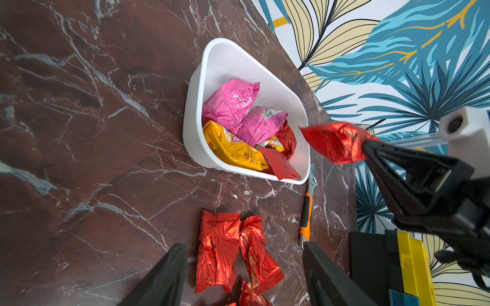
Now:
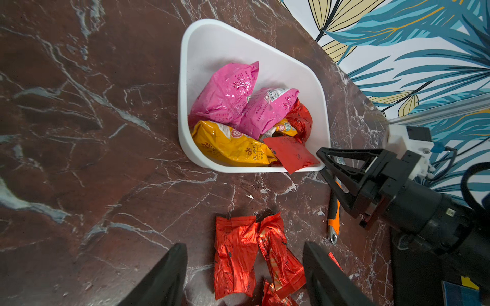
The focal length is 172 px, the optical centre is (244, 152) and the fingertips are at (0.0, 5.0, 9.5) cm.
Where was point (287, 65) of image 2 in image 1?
[280, 90]
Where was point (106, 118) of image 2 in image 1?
[108, 98]
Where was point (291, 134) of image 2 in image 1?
[279, 149]
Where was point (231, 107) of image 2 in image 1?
[233, 116]
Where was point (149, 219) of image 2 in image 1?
[137, 204]
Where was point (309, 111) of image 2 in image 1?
[294, 133]
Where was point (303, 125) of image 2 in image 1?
[290, 144]
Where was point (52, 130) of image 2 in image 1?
[50, 99]
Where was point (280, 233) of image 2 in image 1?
[260, 234]
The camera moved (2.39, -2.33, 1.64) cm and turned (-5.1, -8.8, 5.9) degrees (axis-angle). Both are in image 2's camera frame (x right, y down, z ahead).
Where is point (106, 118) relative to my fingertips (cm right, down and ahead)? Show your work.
Match in image 1: (108, 98)
Lens distortion: small
Without the rotation = (108, 98) rotated by (5.1, 8.8, -5.9) degrees = (139, 99)
Disparity in x = 139 − 106 = 33 px
Pixels from centre = 139 − 244 = -105 px
Depth = (focal length × move right − pixels from centre × move ahead) / disparity = (172 × 2.39 − (-105) × 1.64) / 33 = (411.08 − (-172.2)) / 33 = 583.28 / 33 = 17.7 cm
Right of the camera ≈ -14.2 cm
Down from the camera ≈ -3.2 cm
Offset = (right, down, depth) − fingertips = (-14.2, -3.2, 17.7) − (0.0, 5.0, 9.5) = (-14.2, -8.2, 8.2) cm
Between the fingers? no
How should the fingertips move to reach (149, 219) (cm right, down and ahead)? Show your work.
Match in image 1: (137, 204)
Lens distortion: small
Without the rotation = (137, 204) rotated by (5.1, 8.8, -5.9) degrees = (177, 193)
Disparity in x = 177 − 149 = 28 px
Pixels from centre = 177 − 244 = -67 px
Depth = (focal length × move right − pixels from centre × move ahead) / disparity = (172 × 2.39 − (-67) × 1.64) / 28 = (411.08 − (-109.88)) / 28 = 520.96 / 28 = 18.6 cm
Right of the camera ≈ -10.3 cm
Down from the camera ≈ 6.8 cm
Offset = (right, down, depth) − fingertips = (-10.3, 6.8, 18.6) − (0.0, 5.0, 9.5) = (-10.3, 1.8, 9.1) cm
Between the fingers? no
